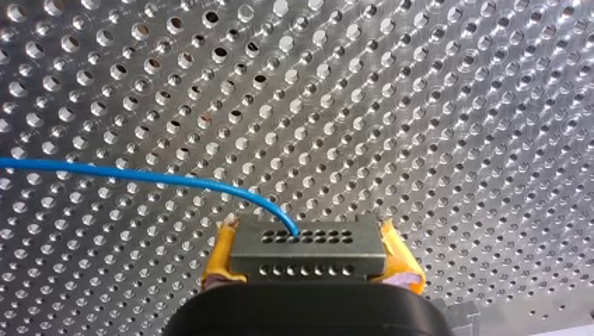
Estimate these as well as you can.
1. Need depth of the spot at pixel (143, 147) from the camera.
Roughly 10.9 in
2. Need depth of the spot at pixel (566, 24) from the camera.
Roughly 10.2 in
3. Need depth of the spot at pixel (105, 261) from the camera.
Roughly 13.0 in
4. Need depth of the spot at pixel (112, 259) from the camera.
Roughly 13.1 in
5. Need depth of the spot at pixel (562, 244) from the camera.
Roughly 14.5 in
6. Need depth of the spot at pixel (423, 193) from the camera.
Roughly 12.7 in
